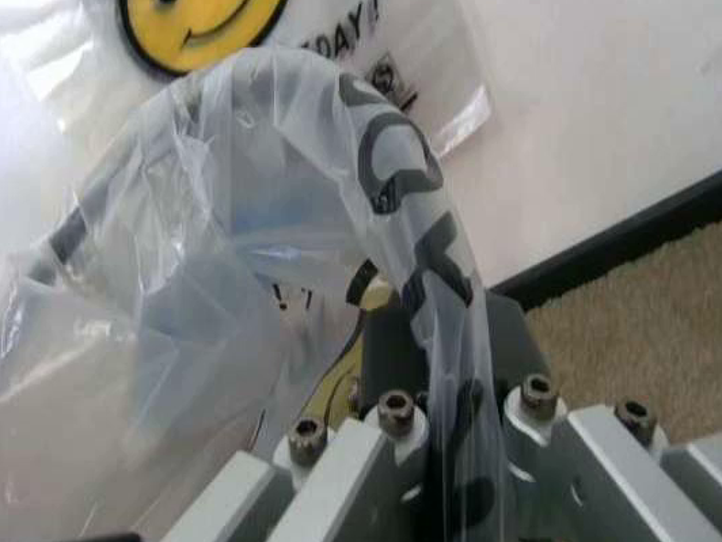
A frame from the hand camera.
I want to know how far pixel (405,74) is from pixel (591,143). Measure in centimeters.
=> 19.4 centimeters
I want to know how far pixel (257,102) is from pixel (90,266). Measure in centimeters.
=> 9.1 centimeters
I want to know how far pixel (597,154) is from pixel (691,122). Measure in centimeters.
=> 8.6 centimeters
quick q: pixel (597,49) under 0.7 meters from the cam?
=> Yes
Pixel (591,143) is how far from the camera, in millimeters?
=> 412 millimeters
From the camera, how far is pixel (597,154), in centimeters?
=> 41.8 centimeters
